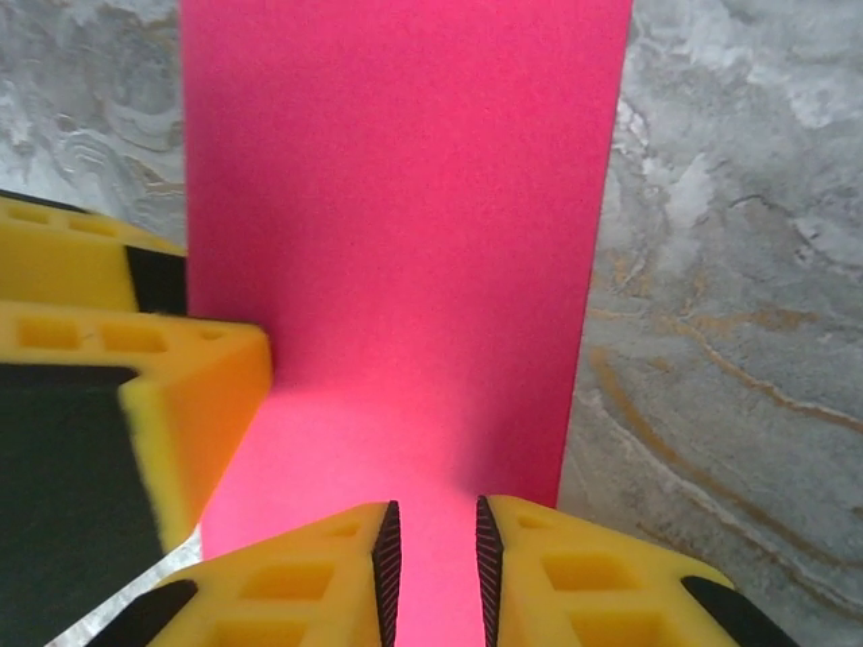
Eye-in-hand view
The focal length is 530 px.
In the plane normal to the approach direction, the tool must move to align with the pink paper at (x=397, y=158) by 0.008 m left and 0.058 m up.
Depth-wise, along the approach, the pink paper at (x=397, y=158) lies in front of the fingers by 0.031 m.
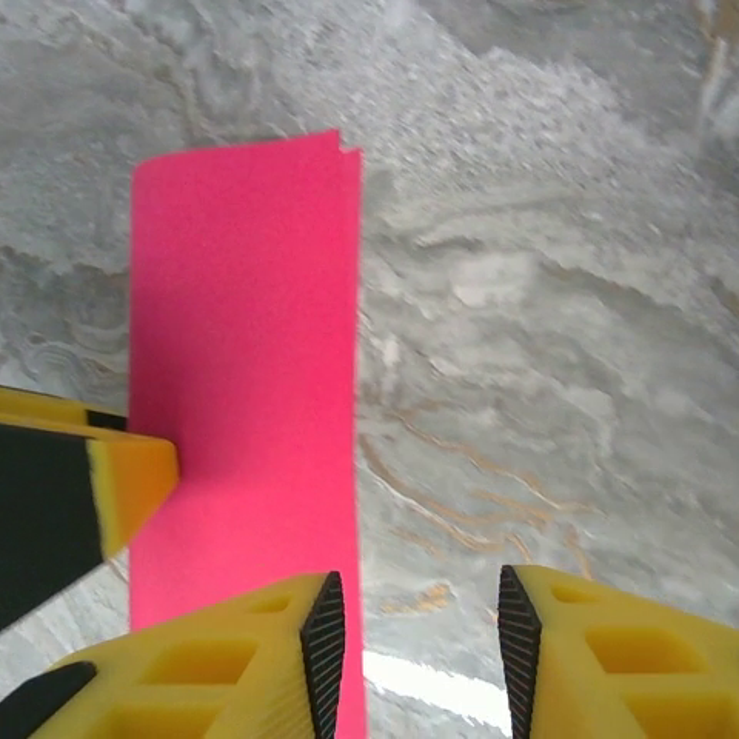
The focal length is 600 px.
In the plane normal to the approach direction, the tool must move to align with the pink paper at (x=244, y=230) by 0.060 m left and 0.027 m up.
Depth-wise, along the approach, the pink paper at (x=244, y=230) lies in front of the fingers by 0.142 m.
